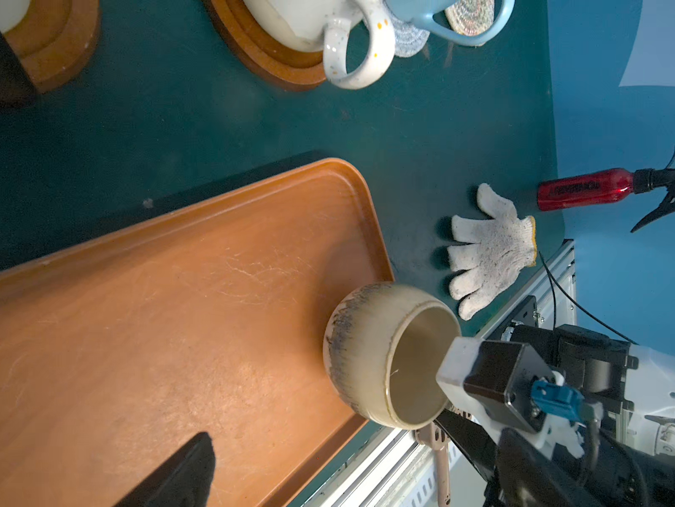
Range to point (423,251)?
31.7 cm.
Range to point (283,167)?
22.5 cm.
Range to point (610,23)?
43.0 cm.
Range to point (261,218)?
21.4 cm.
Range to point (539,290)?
49.0 cm.
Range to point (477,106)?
36.3 cm.
